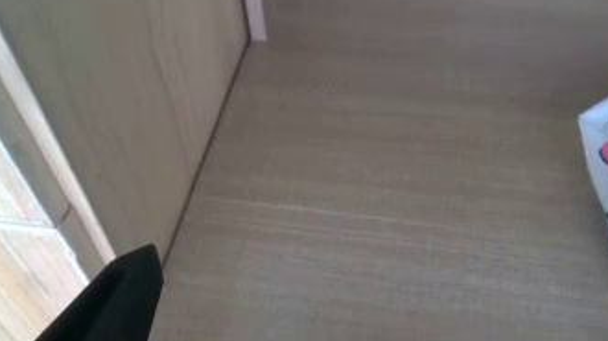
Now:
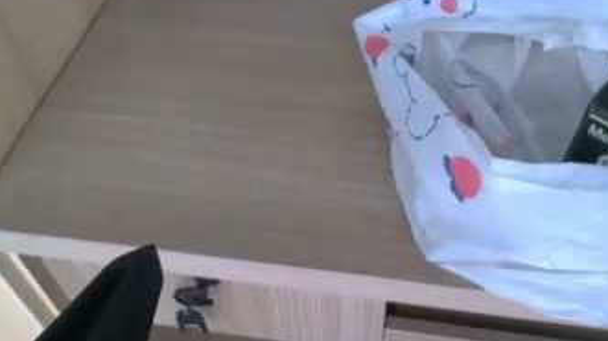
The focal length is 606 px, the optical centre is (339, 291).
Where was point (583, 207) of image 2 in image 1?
out of view
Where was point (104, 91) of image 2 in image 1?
[262, 172]
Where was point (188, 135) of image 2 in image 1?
[370, 228]
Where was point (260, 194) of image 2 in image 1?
[468, 305]
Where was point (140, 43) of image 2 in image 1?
[291, 112]
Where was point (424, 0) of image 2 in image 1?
out of view
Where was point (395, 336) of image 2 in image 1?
out of view
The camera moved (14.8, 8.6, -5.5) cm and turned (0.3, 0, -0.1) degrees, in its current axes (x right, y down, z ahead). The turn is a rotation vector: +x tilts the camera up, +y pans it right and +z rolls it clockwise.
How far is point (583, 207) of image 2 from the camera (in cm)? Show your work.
Match in image 1: out of view, so can't triangulate
Estimated depth ≈ 34.3 cm
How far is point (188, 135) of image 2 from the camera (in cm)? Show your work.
Match in image 1: (370, 228)
Lens distortion: small
With the camera's turn undone = (370, 228) rotated by (-0.3, 0, 0.1) degrees = (370, 231)
Disparity in x = 370 - 188 = 182 px
Pixels from centre = 370 - 339 = 31 px
Depth = (focal length × move right - pixels from centre × move ahead) / disparity = (606 × 14.8 - 31 × (-5.5)) / 182 = (8968.8 - (-170.5)) / 182 = 9139.3 / 182 = 50.2 cm
